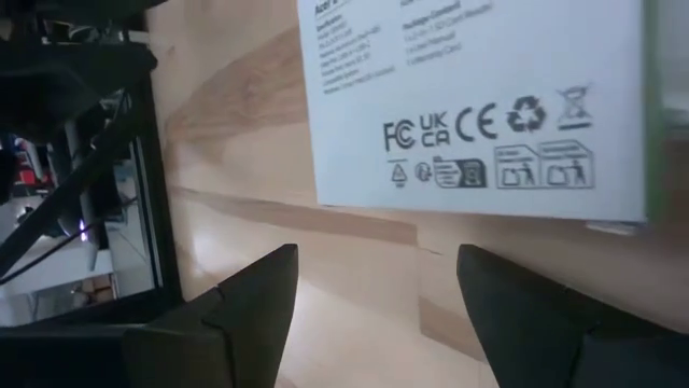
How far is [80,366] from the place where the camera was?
0.036 m

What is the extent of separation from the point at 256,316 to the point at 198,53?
0.260m

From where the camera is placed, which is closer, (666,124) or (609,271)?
(666,124)

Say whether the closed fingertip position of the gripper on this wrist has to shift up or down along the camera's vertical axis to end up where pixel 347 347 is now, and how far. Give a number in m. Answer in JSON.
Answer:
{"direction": "down", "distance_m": 0.056}

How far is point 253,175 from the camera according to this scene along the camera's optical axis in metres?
0.226

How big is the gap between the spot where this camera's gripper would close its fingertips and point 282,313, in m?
0.035

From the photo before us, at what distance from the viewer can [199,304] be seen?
0.217ft

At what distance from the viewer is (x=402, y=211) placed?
13.1 cm

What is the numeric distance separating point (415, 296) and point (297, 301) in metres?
0.094

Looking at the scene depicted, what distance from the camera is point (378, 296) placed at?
0.488ft

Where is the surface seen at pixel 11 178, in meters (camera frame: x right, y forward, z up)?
(-0.171, 0.177, 0.009)

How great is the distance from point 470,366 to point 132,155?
0.433 metres

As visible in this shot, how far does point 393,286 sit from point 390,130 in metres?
0.076

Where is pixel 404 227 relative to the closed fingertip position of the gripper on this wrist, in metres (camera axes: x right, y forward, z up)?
(0.012, 0.022, 0.007)

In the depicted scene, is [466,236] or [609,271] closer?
[609,271]

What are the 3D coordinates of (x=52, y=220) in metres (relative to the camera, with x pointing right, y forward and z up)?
(-0.298, 0.351, -0.024)

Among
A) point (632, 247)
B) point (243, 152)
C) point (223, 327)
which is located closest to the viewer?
point (223, 327)

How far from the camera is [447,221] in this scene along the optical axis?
11.6 centimetres

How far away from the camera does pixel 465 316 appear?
0.116 metres

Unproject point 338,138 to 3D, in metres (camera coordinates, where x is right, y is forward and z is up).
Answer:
(-0.002, 0.102, 0.017)

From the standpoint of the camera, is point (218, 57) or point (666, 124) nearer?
point (666, 124)

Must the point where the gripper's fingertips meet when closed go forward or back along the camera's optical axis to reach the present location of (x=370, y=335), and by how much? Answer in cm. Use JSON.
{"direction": "forward", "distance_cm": 4.7}

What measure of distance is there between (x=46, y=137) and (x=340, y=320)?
183mm

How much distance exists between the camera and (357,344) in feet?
0.541

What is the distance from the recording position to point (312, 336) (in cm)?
19.8

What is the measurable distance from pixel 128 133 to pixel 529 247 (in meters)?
0.436

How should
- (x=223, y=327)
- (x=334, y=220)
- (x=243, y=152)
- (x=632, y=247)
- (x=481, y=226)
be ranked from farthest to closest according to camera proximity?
(x=243, y=152) → (x=334, y=220) → (x=481, y=226) → (x=632, y=247) → (x=223, y=327)
